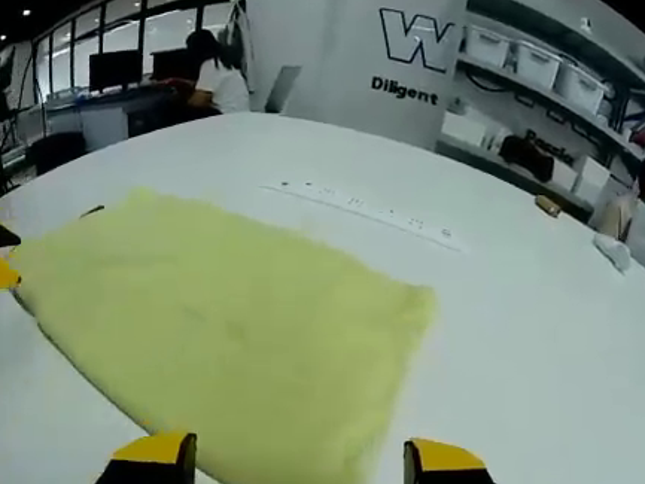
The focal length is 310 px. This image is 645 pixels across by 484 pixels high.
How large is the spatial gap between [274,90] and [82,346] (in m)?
2.265

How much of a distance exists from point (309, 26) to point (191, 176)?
90.43 inches

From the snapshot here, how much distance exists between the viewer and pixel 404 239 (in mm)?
357

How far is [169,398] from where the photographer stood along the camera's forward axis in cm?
14.1

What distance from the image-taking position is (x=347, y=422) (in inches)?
5.71

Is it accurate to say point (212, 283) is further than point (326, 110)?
No

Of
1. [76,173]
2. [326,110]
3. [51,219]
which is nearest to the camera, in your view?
[51,219]

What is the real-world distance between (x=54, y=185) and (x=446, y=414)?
617 millimetres

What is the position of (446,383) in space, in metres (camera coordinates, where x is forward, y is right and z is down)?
(0.189, 0.088, 0.093)

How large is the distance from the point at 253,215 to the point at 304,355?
204 mm

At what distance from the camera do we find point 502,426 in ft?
0.529

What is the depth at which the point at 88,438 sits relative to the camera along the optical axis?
4.31 inches

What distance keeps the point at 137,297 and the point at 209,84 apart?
73.77 inches

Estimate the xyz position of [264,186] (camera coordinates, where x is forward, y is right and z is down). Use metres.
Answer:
(0.425, -0.078, -0.077)

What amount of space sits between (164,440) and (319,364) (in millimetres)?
112

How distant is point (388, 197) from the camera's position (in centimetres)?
46.5

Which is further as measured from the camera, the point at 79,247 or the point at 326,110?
the point at 326,110

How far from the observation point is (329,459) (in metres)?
0.124

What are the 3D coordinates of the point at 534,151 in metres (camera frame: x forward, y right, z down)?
(1.597, 1.324, -0.625)

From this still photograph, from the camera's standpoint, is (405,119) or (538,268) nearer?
(538,268)

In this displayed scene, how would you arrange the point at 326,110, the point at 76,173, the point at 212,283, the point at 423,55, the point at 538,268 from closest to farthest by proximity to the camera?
the point at 212,283, the point at 538,268, the point at 76,173, the point at 423,55, the point at 326,110

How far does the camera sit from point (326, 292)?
0.241 meters

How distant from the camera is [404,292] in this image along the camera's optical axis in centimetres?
26.0
